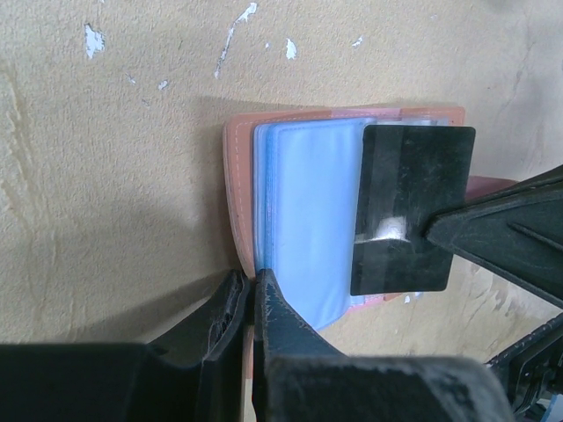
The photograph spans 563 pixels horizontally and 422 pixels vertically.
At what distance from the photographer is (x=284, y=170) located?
145 millimetres

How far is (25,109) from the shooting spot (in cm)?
10.1

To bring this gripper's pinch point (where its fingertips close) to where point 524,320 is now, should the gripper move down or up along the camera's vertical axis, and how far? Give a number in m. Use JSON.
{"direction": "down", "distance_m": 0.079}

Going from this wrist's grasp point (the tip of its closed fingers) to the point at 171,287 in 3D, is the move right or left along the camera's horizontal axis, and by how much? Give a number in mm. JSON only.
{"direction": "left", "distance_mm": 30}

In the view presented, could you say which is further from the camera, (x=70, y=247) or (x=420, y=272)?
(x=420, y=272)

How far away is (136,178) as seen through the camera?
4.82 inches

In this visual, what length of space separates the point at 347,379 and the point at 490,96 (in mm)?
254

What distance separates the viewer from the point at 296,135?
0.473ft

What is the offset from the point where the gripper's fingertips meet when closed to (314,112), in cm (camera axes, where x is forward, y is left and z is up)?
(1.1, -2.5, 6.7)

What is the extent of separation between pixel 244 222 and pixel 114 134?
5.4cm

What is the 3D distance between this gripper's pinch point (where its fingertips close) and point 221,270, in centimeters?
1.3

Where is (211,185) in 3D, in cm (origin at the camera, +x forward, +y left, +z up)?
(13.9, 2.6, 0.9)

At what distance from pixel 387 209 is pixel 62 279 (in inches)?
5.36

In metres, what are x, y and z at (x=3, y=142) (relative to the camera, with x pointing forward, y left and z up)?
(0.100, 0.075, 0.018)

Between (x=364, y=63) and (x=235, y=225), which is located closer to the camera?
(x=235, y=225)

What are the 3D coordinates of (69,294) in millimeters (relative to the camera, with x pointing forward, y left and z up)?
(118, 68, -27)

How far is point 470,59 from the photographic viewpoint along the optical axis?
0.215 m

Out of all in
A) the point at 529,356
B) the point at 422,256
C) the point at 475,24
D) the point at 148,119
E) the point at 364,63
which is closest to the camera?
the point at 148,119

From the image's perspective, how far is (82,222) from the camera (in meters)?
0.116

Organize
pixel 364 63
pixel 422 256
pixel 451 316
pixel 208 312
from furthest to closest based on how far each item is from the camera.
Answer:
pixel 451 316 > pixel 422 256 > pixel 364 63 > pixel 208 312

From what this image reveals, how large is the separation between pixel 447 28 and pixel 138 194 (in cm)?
17.7

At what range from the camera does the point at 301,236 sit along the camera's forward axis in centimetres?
15.8

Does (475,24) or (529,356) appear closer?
(475,24)

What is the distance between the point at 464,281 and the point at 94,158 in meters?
0.258

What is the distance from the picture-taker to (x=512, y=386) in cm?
36.0

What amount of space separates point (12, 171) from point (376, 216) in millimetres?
142

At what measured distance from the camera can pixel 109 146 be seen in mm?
115
